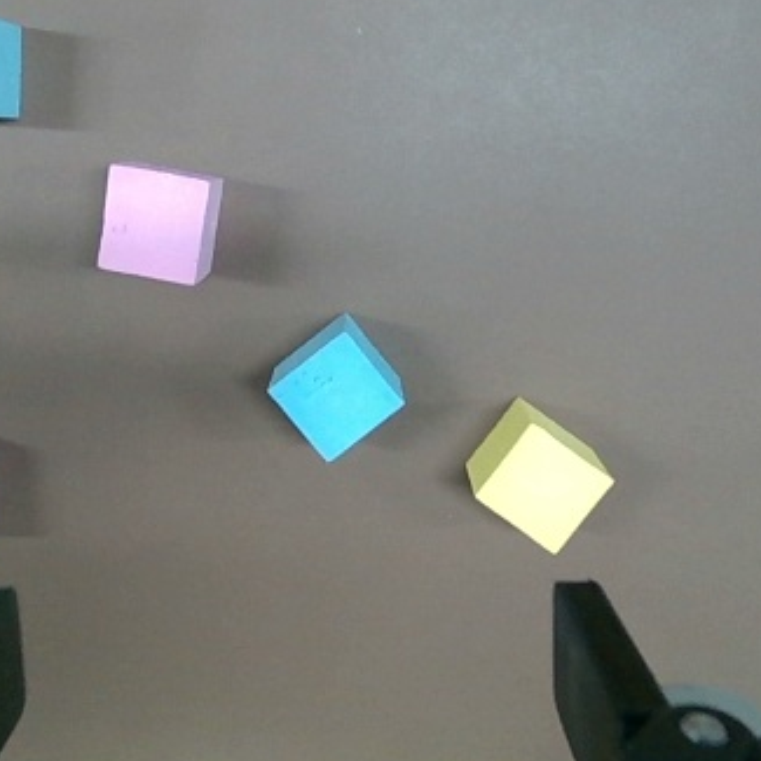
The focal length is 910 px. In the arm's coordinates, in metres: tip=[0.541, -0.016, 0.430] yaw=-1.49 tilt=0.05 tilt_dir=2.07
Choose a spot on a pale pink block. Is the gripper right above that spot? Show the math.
Pale pink block: pixel (160, 209)
Going straight down, the gripper lands at: (356, 266)
Gap right in the image: about -0.112 m
Gap up in the image: about 0.043 m
Image right, in the arm's axes = (cos(yaw), sin(yaw)) = (cos(-1.49), sin(-1.49)) = (0.081, -0.997)
Image up, in the arm's axes = (-sin(yaw), cos(yaw)) = (0.997, 0.081)
Move = gap right * image right + gap up * image up = -0.112 * (0.081, -0.997) + 0.043 * (0.997, 0.081) = (0.034, 0.115) m
Target = tip + move = (0.541, -0.016) + (0.034, 0.115) = (0.575, 0.099) m
Distance to move = sqrt(0.034^2 + 0.115^2) = 0.120 m
Lined up (within 0.02 m)? 0.120 >= 0.02, so no
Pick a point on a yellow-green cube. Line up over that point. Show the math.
Yellow-green cube: pixel (535, 474)
Going straight down, the gripper lands at: (356, 266)
Gap right in the image: about 0.110 m
Gap up in the image: about -0.121 m
Image right, in the arm's axes = (cos(yaw), sin(yaw)) = (cos(-1.49), sin(-1.49)) = (0.081, -0.997)
Image up, in the arm's axes = (-sin(yaw), cos(yaw)) = (0.997, 0.081)
Move = gap right * image right + gap up * image up = 0.110 * (0.081, -0.997) + (-0.121) * (0.997, 0.081) = (-0.112, -0.119) m
Target = tip + move = (0.541, -0.016) + (-0.112, -0.119) = (0.429, -0.135) m
Distance to move = sqrt((-0.112)^2 + (-0.119)^2) = 0.163 m
Lined up before the move (within 0.02 m)? 0.163 >= 0.02, so no
